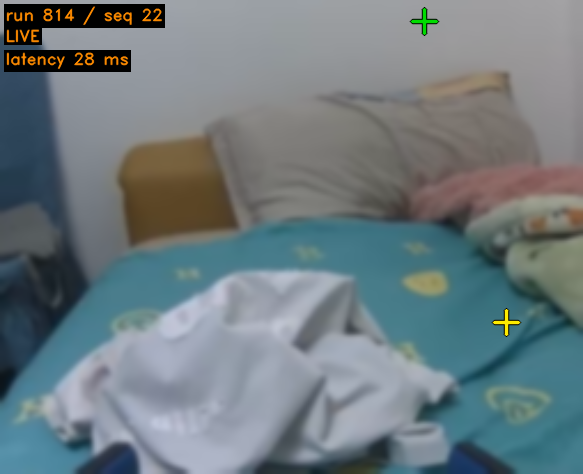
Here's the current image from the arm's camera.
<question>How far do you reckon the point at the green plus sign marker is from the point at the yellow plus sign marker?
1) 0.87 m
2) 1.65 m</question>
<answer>1</answer>
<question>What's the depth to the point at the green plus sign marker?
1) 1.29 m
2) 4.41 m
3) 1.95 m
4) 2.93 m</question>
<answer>1</answer>
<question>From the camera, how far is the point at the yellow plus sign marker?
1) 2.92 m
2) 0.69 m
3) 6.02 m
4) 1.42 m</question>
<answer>2</answer>
